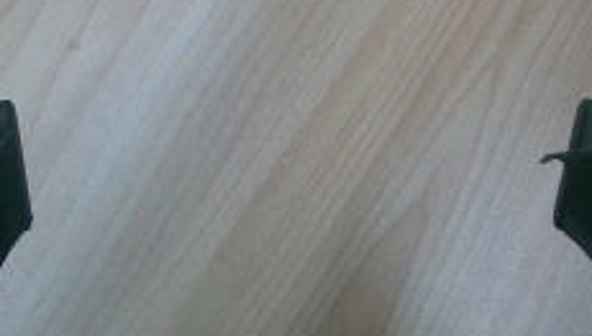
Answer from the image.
Q: Which is the more distant of pixel 139,268 and pixel 347,42?
A: pixel 347,42
Q: Pixel 129,257 or pixel 216,29: which one is nearer the camera?
A: pixel 129,257
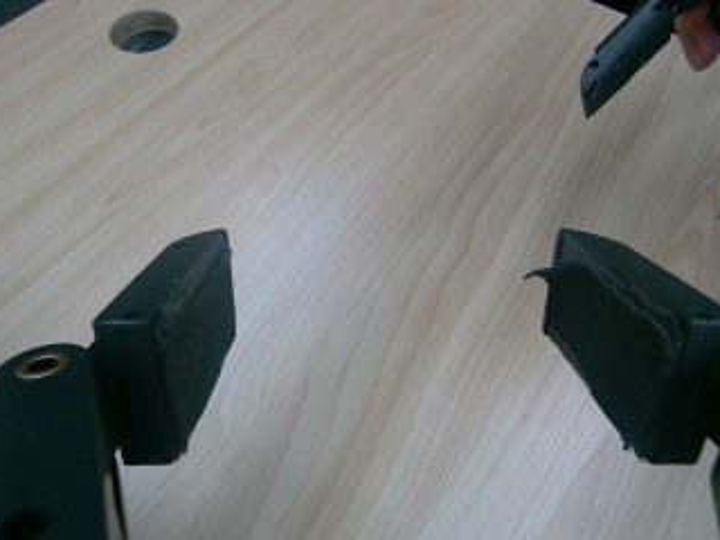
Q: Which is the more distant of pixel 644,464 and pixel 12,165?
A: pixel 12,165
Q: Pixel 543,282 or pixel 28,372: which one is nearer the camera?
A: pixel 28,372
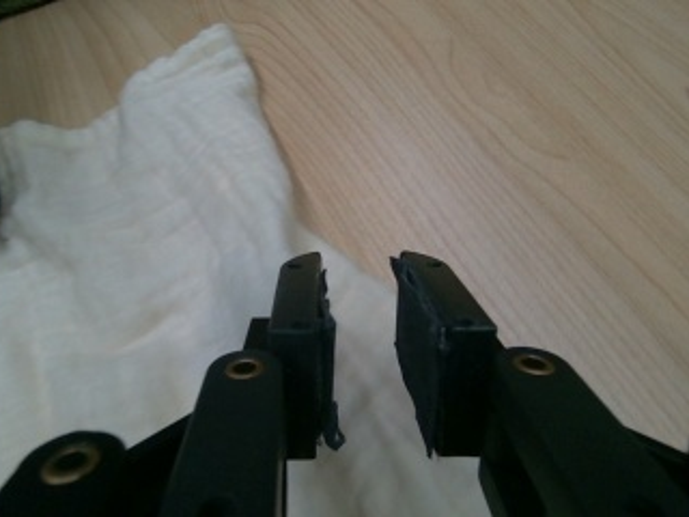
Q: Which is the more distant of pixel 485,438 and pixel 158,57?
A: pixel 158,57
Q: Pixel 552,369 or pixel 164,375: which one is nearer the camera?
A: pixel 552,369
